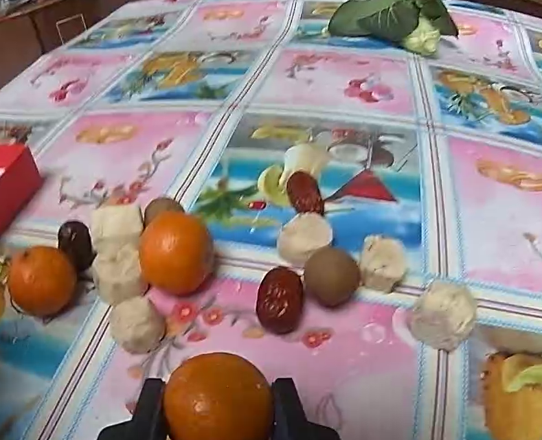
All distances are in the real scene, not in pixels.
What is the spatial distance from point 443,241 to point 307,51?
0.897ft

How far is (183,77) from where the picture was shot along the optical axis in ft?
1.20

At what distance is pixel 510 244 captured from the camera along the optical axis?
0.20m

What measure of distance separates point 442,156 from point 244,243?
0.14 meters

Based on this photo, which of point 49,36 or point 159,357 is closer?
point 159,357

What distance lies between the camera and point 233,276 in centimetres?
18.9

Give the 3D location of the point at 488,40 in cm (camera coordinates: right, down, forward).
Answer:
(26.2, -22.2, 42.6)

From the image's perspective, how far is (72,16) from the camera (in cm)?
126.9

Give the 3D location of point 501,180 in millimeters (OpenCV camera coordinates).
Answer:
(144, -29, 237)

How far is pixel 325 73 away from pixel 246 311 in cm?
25.4

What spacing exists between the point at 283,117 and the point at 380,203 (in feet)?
0.35

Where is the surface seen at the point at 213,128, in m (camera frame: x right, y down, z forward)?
(-0.038, -0.065, 0.289)

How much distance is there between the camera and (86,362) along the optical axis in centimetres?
15.6

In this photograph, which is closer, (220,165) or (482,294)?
(482,294)

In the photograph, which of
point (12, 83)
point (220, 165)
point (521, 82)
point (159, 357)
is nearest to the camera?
point (159, 357)

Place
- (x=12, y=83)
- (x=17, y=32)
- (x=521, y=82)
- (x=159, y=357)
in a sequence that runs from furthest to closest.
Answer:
(x=17, y=32)
(x=12, y=83)
(x=521, y=82)
(x=159, y=357)

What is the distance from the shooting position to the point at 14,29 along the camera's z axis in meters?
1.22

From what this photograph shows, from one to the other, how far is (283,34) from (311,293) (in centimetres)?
37.2

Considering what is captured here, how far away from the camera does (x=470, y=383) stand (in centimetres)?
14.4

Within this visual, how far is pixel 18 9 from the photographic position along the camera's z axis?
1.20 m

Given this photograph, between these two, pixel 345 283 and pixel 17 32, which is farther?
pixel 17 32

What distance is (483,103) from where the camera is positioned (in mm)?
316

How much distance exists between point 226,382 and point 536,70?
48.6 centimetres
